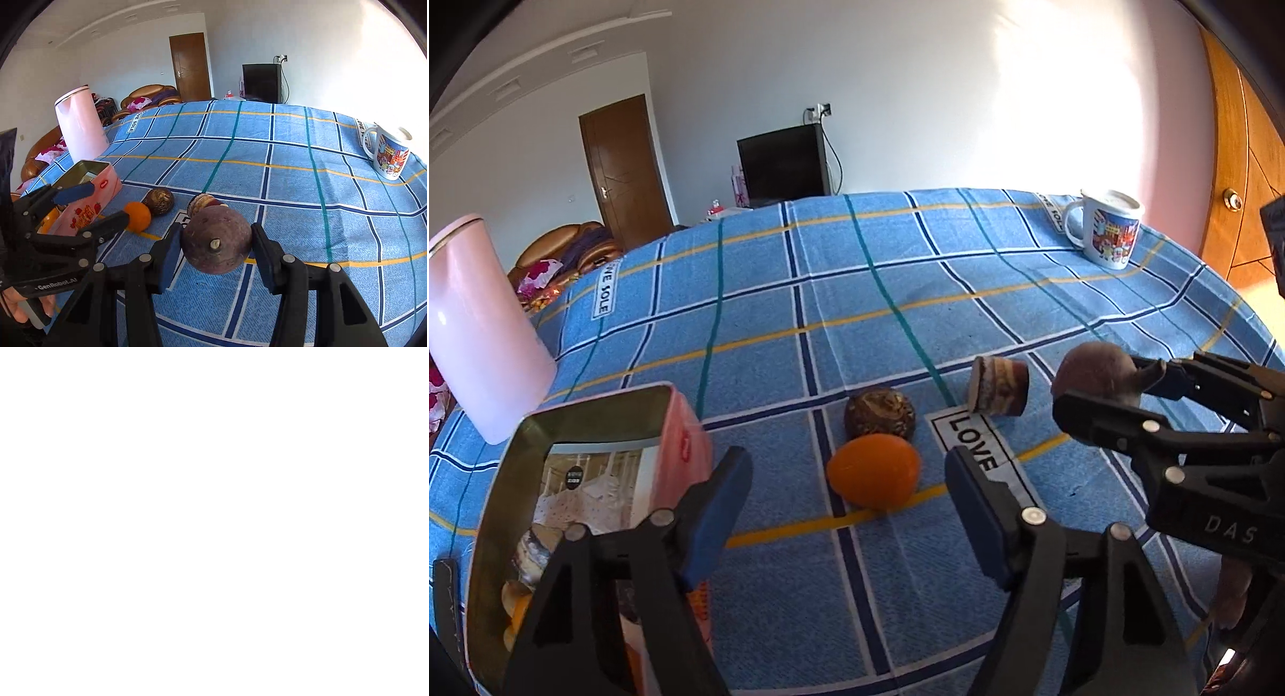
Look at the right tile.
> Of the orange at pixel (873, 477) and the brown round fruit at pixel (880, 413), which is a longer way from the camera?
The brown round fruit.
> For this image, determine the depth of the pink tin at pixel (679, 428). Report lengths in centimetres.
14.1 centimetres.
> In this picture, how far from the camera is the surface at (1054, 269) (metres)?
0.309 metres.
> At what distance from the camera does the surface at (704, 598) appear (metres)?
0.107 metres.
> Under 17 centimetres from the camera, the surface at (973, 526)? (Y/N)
Y.
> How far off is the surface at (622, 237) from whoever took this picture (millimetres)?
3136 millimetres.
